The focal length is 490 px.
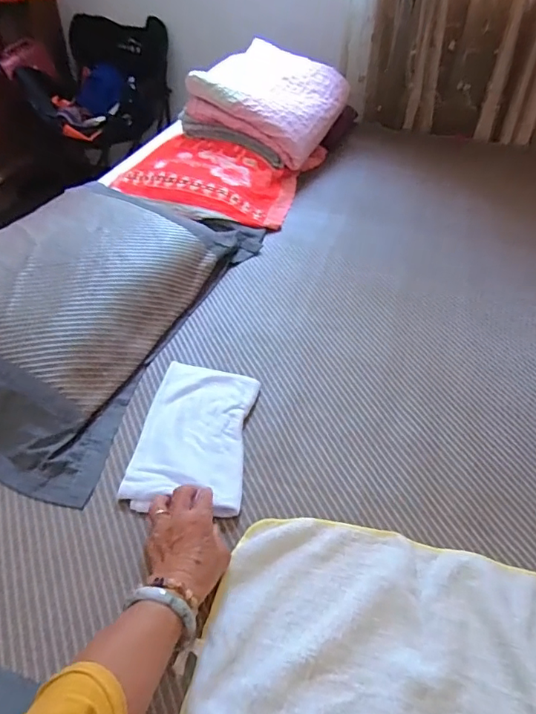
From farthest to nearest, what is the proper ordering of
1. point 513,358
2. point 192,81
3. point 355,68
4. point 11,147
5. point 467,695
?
point 11,147, point 355,68, point 192,81, point 513,358, point 467,695

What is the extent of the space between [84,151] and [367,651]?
7.209 ft

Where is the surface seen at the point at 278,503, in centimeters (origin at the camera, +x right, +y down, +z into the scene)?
(1.4, 19.3, 64.1)

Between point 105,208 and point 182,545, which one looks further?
point 105,208

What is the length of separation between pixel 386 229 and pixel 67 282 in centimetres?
74.7

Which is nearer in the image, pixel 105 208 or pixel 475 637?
pixel 475 637

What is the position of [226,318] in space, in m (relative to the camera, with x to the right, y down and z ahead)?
(-0.080, -0.073, 0.934)

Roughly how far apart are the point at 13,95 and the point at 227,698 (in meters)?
2.033

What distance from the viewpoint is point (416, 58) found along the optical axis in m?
1.559

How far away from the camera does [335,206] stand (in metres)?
1.263

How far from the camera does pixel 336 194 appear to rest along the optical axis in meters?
1.321

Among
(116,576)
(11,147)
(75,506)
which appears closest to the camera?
(116,576)

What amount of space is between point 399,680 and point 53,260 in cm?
74.8

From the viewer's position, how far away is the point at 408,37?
1.546 meters

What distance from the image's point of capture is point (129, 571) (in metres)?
0.563

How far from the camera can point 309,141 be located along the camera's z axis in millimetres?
1348

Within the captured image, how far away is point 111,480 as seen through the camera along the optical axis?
64.7cm

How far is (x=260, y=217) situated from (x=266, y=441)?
2.083ft

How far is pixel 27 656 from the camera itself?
0.493 m

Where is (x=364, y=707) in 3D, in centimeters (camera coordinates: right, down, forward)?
(9.4, 34.1, 47.4)

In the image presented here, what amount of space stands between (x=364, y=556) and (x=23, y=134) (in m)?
1.970

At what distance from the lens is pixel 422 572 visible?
1.897 feet

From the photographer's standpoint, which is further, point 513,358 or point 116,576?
point 513,358
